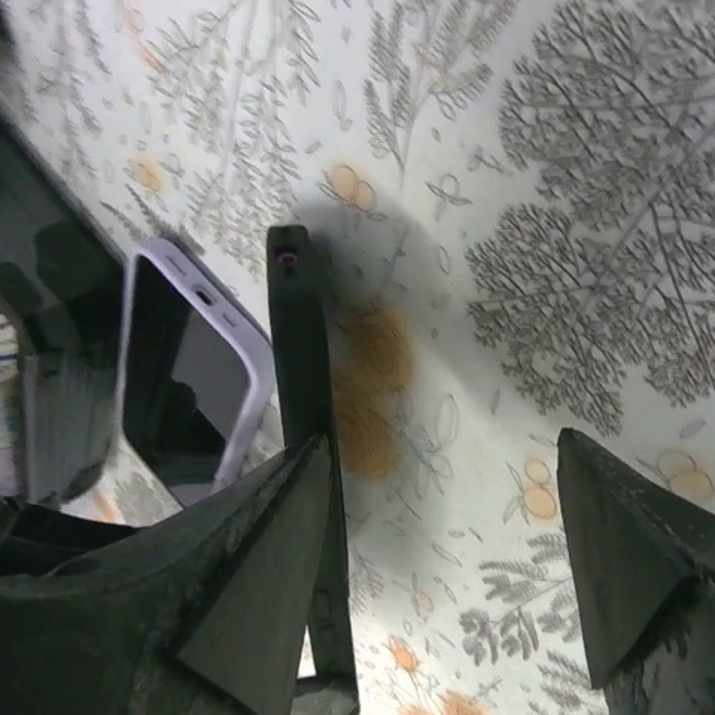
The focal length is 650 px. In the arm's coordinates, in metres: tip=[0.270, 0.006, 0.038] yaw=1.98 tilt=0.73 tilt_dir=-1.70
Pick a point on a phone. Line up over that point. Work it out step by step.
Phone: pixel (195, 353)
Spot straight below the gripper: (520, 382)
Error right in the image ≈ -0.139 m
Error up in the image ≈ -0.030 m (as if seen from straight overhead; perspective puts the point's pixel above the landing spot)
Image right, in the arm's axes = (cos(yaw), sin(yaw)) = (cos(1.98), sin(1.98)) = (-0.398, 0.917)
Image up, in the arm's axes = (-sin(yaw), cos(yaw)) = (-0.917, -0.398)
Move = error right · image right + error up · image up = -0.139 · (-0.398, 0.917) + (-0.030) · (-0.917, -0.398) = (0.083, -0.116) m
New position = tip + move = (0.270, 0.006) + (0.083, -0.116) = (0.353, -0.110) m
Length of the move = √(0.083² + (-0.116)²) = 0.143 m
Lined up before moving (within 0.02 m)? 0.143 ≥ 0.02, so no
